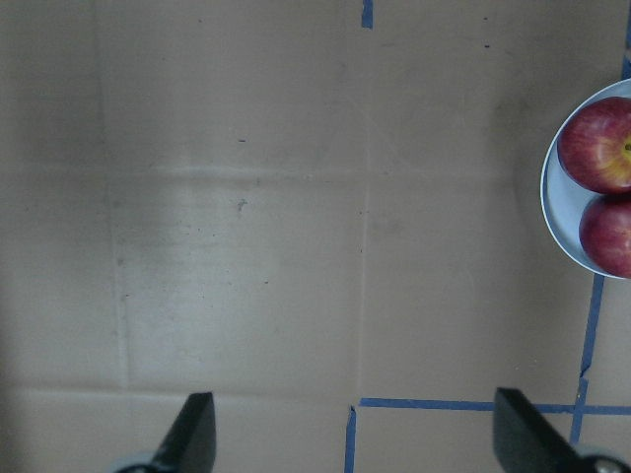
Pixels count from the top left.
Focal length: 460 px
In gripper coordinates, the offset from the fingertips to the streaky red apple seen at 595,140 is 201 mm right, 113 mm up and 207 mm forward.
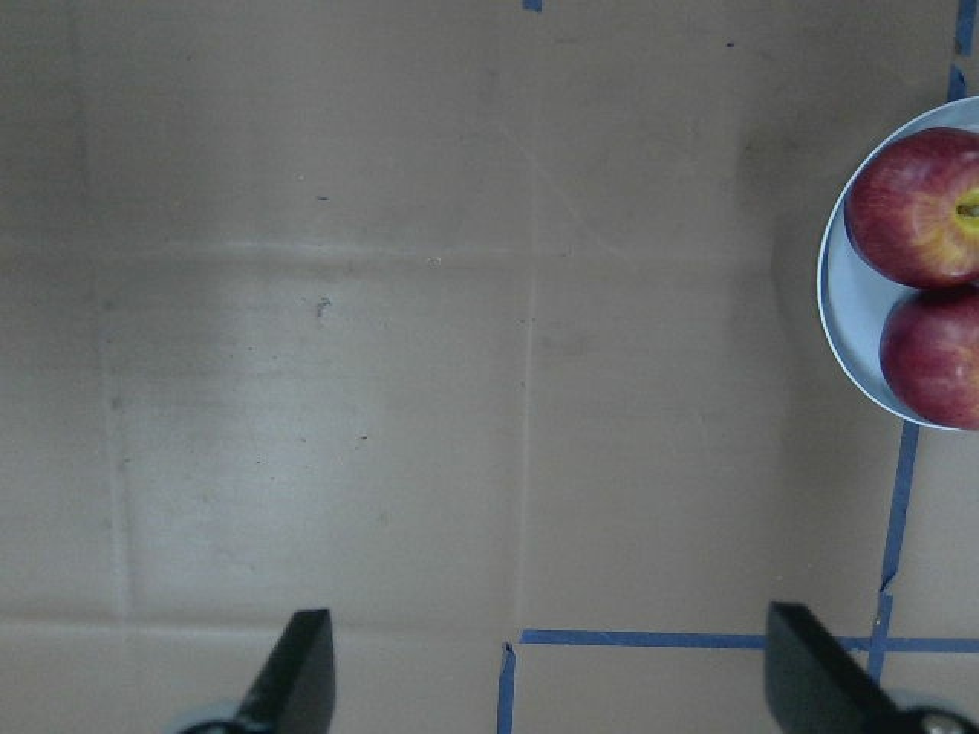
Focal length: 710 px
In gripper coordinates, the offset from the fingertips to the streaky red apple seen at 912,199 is 181 mm right, 119 mm up and 183 mm forward.
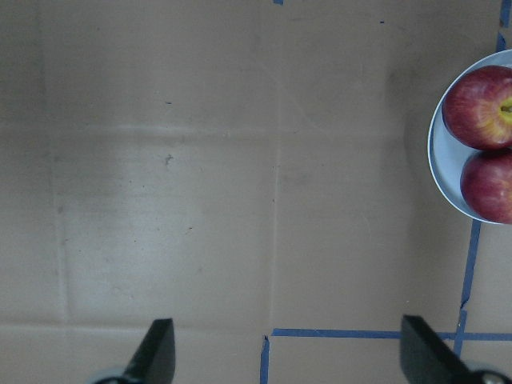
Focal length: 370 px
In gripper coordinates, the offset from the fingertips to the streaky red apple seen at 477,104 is 181 mm right, 118 mm up and 182 mm forward.
